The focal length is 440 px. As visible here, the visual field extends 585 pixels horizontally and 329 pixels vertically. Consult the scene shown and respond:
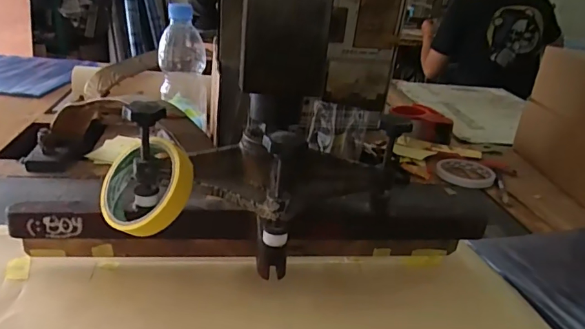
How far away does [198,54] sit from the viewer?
653 millimetres

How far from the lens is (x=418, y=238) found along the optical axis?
1.644 ft

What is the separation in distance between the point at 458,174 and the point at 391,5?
1.067 feet

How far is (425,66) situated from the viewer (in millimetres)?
2190

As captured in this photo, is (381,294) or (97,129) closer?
(381,294)

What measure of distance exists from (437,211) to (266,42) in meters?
0.266

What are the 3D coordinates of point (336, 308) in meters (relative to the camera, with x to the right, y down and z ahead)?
(0.043, 0.143, 0.441)

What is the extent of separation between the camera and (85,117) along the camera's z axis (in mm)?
666

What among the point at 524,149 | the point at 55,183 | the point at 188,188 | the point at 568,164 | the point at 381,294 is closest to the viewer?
the point at 188,188

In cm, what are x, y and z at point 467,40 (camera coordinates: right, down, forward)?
(78.3, -55.2, 198.3)

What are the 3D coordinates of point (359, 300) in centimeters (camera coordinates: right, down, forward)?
(6.8, 13.9, 45.2)

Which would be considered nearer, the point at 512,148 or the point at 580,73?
the point at 580,73

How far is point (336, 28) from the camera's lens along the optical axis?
0.631 metres

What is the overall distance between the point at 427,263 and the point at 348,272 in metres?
0.092

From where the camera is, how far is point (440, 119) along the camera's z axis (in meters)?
0.877

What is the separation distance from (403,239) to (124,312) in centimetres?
29.7

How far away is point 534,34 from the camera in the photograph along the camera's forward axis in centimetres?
188.3

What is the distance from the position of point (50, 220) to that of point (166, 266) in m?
0.119

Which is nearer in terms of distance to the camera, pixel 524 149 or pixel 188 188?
pixel 188 188

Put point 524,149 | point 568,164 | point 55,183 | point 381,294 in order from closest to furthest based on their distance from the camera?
point 381,294
point 55,183
point 568,164
point 524,149

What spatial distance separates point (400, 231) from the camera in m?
0.488

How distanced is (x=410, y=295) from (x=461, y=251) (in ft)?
0.419

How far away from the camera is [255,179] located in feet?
1.359
